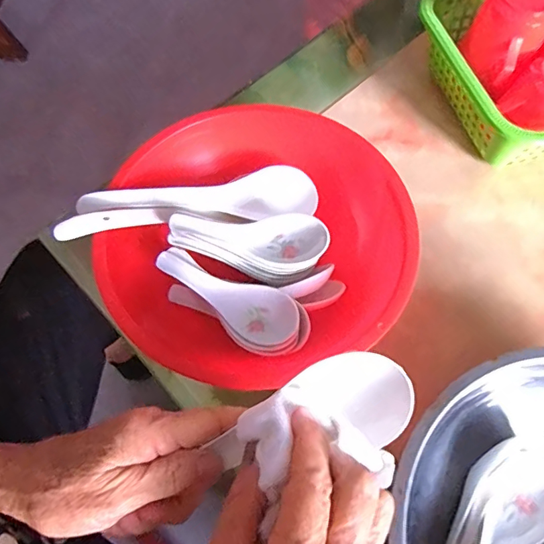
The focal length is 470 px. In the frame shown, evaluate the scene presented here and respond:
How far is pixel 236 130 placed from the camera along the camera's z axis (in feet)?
1.401

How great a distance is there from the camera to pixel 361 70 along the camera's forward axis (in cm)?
54.9

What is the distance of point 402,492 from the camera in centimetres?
30.2

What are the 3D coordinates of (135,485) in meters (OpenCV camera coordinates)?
(-0.069, 0.106, 0.235)

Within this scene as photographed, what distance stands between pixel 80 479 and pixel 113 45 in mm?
1418

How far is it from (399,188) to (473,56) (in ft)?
0.634

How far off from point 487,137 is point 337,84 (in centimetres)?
17.8

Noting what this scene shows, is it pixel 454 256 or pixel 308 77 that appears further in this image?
pixel 308 77

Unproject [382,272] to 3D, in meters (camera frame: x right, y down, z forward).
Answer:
(0.085, -0.001, 0.368)

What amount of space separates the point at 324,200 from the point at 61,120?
4.553 feet

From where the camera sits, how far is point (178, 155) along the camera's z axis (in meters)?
0.419

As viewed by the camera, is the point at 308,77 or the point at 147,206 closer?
the point at 147,206

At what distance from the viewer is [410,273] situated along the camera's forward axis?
35.6 cm

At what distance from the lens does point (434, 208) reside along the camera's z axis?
469mm

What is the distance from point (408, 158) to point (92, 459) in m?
0.412

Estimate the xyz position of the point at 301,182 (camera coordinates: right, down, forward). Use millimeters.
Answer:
(26, -84, 429)

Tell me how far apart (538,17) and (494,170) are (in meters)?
0.142

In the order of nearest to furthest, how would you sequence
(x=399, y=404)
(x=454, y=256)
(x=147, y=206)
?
1. (x=399, y=404)
2. (x=147, y=206)
3. (x=454, y=256)

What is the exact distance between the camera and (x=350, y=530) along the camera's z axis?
8.30 inches

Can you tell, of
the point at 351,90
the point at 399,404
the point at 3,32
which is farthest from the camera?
the point at 3,32

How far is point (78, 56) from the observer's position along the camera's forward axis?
4.364 ft

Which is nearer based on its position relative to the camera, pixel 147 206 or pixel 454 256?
pixel 147 206

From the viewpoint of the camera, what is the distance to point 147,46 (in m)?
1.364
